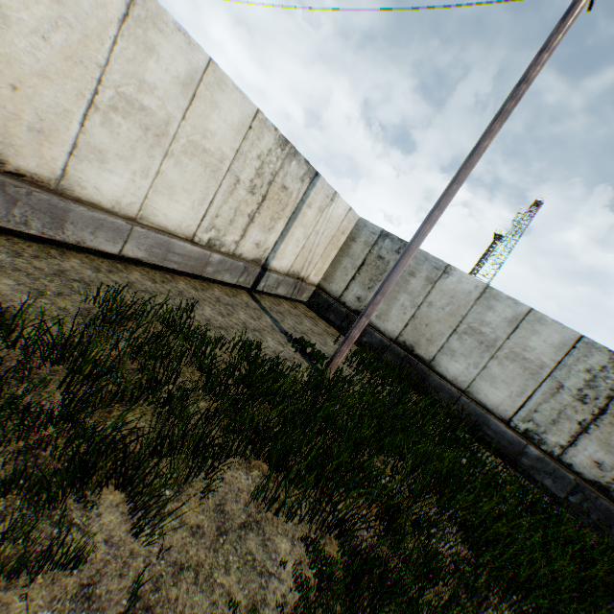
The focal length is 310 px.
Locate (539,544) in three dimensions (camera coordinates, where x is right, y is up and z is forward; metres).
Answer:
(3.27, -3.33, 4.31)

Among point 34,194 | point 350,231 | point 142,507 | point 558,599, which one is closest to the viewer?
point 142,507

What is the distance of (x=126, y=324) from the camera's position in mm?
3820

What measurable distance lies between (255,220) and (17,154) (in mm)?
4335

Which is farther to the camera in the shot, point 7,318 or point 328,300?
point 328,300

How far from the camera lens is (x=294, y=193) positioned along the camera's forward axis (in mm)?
7945

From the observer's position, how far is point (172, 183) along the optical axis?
558 centimetres

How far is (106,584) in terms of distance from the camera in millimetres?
1765

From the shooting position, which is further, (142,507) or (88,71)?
(88,71)

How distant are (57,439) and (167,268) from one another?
5.17 metres

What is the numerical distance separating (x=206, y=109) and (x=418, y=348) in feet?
26.8

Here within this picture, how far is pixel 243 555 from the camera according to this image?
7.63 ft

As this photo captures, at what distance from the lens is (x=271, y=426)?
11.7 feet

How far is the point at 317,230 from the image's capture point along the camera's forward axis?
9586 mm

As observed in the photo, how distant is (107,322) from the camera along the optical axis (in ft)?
12.3

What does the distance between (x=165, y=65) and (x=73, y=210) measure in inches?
101

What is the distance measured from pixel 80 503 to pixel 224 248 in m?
5.95

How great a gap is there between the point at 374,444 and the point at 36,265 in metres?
5.34

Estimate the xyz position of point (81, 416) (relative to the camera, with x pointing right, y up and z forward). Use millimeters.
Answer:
(-1761, -856, 2393)

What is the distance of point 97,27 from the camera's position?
3.84 m

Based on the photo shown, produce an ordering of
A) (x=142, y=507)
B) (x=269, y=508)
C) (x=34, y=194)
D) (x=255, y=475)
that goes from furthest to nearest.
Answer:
(x=34, y=194)
(x=255, y=475)
(x=269, y=508)
(x=142, y=507)

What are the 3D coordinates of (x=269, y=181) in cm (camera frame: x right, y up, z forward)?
(-88, 292, 715)

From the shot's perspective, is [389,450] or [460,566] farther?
[389,450]
